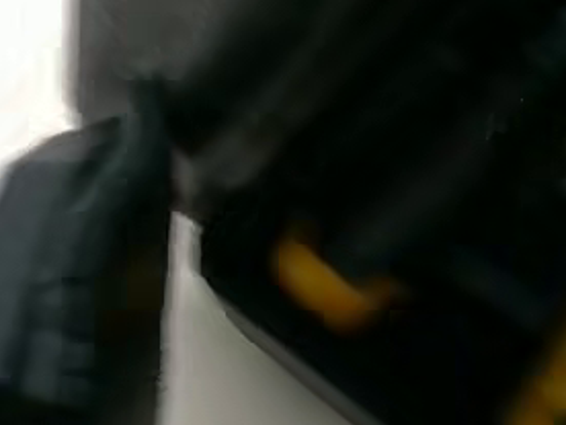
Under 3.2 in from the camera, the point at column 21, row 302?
yes
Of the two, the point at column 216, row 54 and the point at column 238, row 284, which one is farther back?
the point at column 238, row 284
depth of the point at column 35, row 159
3.1 in
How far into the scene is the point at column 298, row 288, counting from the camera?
4.9 in
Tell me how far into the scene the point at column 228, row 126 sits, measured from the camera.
3.9 in
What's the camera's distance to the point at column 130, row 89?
3.7 in
